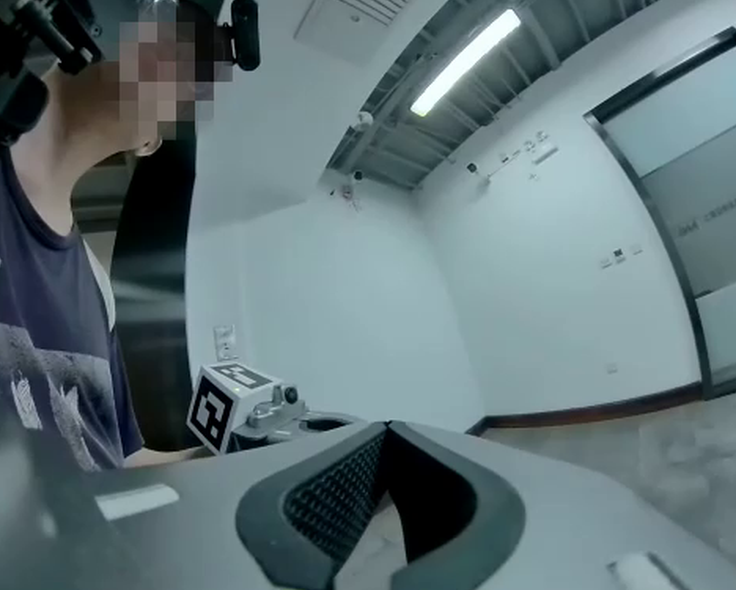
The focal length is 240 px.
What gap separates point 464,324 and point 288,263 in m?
1.99

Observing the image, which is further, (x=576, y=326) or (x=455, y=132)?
(x=455, y=132)

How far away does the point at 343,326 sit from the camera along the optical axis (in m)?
1.90

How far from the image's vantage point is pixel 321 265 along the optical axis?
2.02 m

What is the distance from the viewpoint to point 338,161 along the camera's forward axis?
2.53m

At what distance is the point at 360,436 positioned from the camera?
9.5 centimetres

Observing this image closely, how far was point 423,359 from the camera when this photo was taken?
2.18 metres

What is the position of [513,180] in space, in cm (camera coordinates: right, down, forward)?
(145.5, -119.9, 204.7)

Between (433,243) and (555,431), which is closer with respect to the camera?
(555,431)

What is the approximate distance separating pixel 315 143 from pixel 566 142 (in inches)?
86.50

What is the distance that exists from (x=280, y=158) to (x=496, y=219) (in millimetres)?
2101

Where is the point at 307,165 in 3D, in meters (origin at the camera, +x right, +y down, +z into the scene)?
(-0.493, -1.028, 1.774)

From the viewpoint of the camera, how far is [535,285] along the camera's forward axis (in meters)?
1.92

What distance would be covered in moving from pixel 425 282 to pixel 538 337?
4.338 ft

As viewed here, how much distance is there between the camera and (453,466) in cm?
6.5

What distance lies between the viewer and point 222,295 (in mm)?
1508

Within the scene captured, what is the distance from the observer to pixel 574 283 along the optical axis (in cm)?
161.4

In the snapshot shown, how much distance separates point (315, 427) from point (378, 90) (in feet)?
8.52

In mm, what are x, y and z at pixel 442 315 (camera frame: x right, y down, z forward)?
(836, 227, 2567)

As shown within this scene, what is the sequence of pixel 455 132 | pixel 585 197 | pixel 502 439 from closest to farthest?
1. pixel 585 197
2. pixel 502 439
3. pixel 455 132

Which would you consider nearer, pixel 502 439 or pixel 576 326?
pixel 576 326

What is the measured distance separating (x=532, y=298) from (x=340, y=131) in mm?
2173

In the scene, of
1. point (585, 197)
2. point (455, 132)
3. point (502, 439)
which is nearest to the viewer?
point (585, 197)
